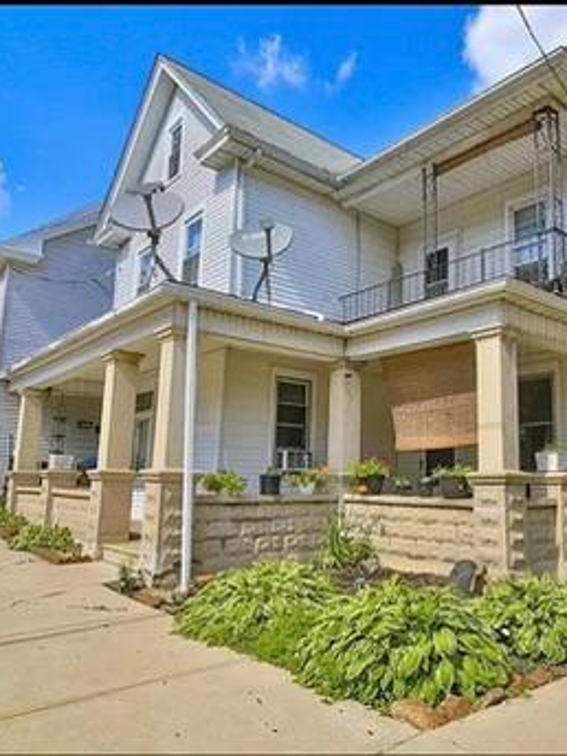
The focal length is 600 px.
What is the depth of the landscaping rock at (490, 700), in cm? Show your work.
Edge pixels: (476, 704), (506, 692)
True size ~ 22.2 cm
Apparent size = sqrt((506 - 476)**2 + (704 - 692)**2) = 32 px
Distance = focal length * true size / apparent size = 600 * 22.2 / 32 = 416.2 cm
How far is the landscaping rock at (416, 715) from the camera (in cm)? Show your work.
Edge pixels: (391, 705), (441, 724)
True size ~ 34.1 cm
Apparent size = sqrt((441 - 391)**2 + (724 - 705)**2) = 53 px
Distance = focal length * true size / apparent size = 600 * 34.1 / 53 = 386.0 cm
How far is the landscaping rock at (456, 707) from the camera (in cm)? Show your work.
Edge pixels: (442, 714), (474, 700)
True size ~ 22.9 cm
Apparent size = sqrt((474 - 442)**2 + (714 - 700)**2) = 35 px
Distance = focal length * true size / apparent size = 600 * 22.9 / 35 = 392.6 cm
